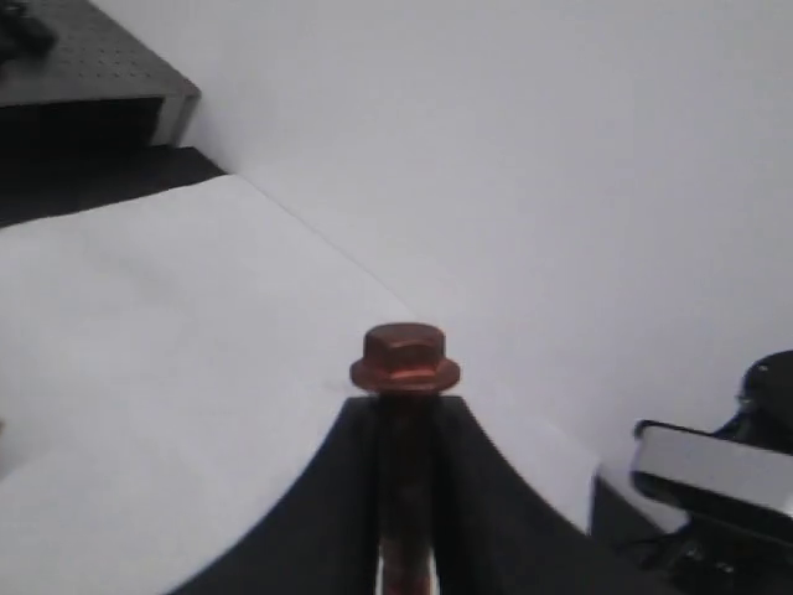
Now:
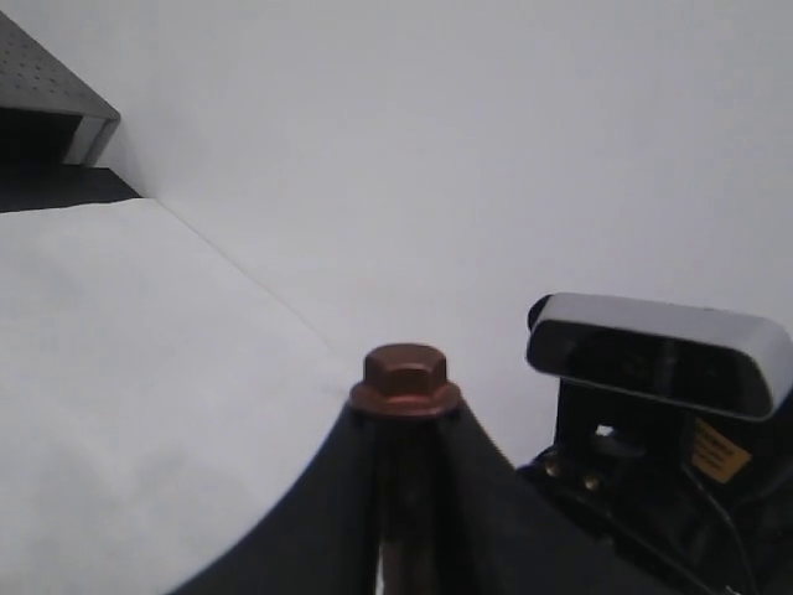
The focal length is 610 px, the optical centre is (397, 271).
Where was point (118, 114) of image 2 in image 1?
[198, 90]
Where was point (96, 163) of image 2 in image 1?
[180, 142]
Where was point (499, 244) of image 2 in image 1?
[602, 210]
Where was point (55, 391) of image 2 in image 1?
[151, 390]
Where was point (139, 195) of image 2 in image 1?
[223, 172]
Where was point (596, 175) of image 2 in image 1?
[718, 126]
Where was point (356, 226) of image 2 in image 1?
[441, 195]
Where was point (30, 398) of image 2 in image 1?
[128, 400]
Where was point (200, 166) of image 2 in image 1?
[280, 140]
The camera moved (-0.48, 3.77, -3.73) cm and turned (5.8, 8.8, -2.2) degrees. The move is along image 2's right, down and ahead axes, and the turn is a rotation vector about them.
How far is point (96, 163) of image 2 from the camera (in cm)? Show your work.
Match in image 1: (180, 142)
Lens distortion: small
Corrected for the turn = (180, 142) rotated by (-5.8, -8.8, 2.2) degrees = (77, 188)
Shift in y = 188 − 163 = 25 px
Pixels from centre = 188 − 271 = -83 px
Depth = (focal length × move down − pixels from centre × move ahead) / shift = (610 × 3.77 − (-83) × (-3.73)) / 25 = (2299.7 − 309.59) / 25 = 1990.11 / 25 = 79.6 cm
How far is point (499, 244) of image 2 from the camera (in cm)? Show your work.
Match in image 1: (602, 210)
Lens distortion: small
Corrected for the turn = (602, 210) rotated by (-5.8, -8.8, 2.2) degrees = (502, 279)
Shift in y = 279 − 244 = 35 px
Pixels from centre = 279 − 271 = 8 px
Depth = (focal length × move down − pixels from centre × move ahead) / shift = (610 × 3.77 − 8 × (-3.73)) / 35 = (2299.7 − (-29.84)) / 35 = 2329.54 / 35 = 66.6 cm
